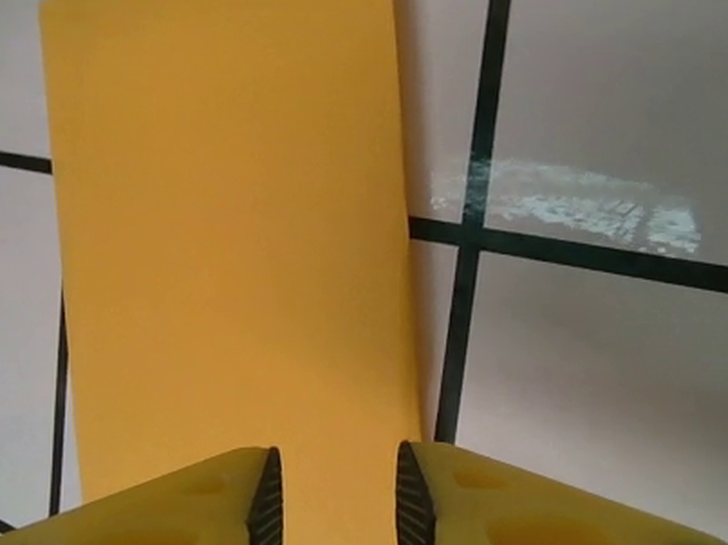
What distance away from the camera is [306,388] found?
14.3 centimetres

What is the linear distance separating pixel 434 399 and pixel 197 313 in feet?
0.182

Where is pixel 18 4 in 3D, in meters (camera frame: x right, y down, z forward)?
(-0.087, -0.067, 0.170)

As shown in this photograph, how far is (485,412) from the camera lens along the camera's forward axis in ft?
0.415

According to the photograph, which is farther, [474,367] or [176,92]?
[176,92]

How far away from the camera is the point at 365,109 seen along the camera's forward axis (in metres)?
0.130

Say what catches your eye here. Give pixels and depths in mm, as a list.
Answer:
- paper [226,175]: 146 mm

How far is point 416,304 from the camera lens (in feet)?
0.427

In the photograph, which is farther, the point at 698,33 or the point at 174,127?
the point at 174,127

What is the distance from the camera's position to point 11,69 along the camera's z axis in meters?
0.173

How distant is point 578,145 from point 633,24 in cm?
2.0

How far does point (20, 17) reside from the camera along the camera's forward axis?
6.69 inches

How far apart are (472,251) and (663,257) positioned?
1.19 inches

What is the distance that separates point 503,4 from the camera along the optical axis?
116mm

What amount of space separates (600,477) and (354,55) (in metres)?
0.084

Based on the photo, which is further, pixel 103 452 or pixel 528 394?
pixel 103 452

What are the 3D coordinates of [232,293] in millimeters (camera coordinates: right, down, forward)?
(-28, 4, 149)

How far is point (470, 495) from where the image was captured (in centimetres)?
7.7
